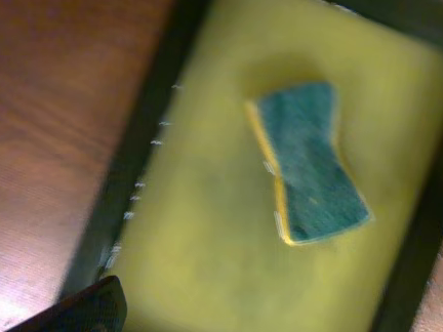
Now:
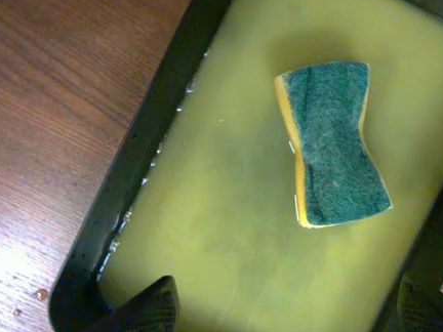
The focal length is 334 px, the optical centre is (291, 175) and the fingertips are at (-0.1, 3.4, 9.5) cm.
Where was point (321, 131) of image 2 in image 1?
[296, 151]
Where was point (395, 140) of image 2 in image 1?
[370, 153]
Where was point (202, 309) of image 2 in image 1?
out of view
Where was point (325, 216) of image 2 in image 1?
[308, 233]
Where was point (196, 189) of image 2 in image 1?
[179, 218]
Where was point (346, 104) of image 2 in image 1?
[317, 123]
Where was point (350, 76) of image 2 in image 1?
[317, 96]
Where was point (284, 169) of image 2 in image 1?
[264, 189]
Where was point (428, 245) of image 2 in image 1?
[412, 250]
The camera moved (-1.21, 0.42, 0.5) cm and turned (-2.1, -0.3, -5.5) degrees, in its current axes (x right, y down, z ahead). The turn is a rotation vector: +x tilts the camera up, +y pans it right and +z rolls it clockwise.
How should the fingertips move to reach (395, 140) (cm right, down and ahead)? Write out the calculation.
In image 1: (370, 153)
Lens distortion: small
Without the rotation = (370, 153) rotated by (2.1, 0.3, 5.5) degrees = (374, 148)
Shift in x = 374 - 395 = -21 px
Pixels from centre = 374 - 291 = 83 px
Depth = (focal length * move right - pixels from centre * move ahead) / shift = (334 * (-1.21) - 83 * 0.5) / (-21) = (-404.14 - 41.5) / (-21) = -445.64 / (-21) = 21.2 cm
Right of the camera = (x - centre x) * depth / focal length = (395 - 291) * 21.2 / 334 = 6.6 cm
Down from the camera = (y - centre y) * depth / focal length = (140 - 175) * 21.2 / 334 = -2.2 cm
Offset = (right, down, depth) - fingertips = (6.6, -2.2, 21.2) - (-0.1, 3.4, 9.5) = (6.7, -5.6, 11.7) cm
Is that point where the fingertips would close? no
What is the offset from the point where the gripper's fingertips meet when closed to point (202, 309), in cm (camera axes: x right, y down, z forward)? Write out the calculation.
In image 1: out of view, so can't triangulate
Estimated depth ~ 21.4 cm
Right of the camera = (x - centre x) * depth / focal length = (202 - 291) * 21.4 / 334 = -5.7 cm
Down from the camera = (y - centre y) * depth / focal length = (309 - 175) * 21.4 / 334 = 8.6 cm
Offset = (right, down, depth) - fingertips = (-5.7, 8.6, 21.4) - (-0.1, 3.4, 9.5) = (-5.6, 5.2, 11.9) cm
Is that point where the fingertips would close? no
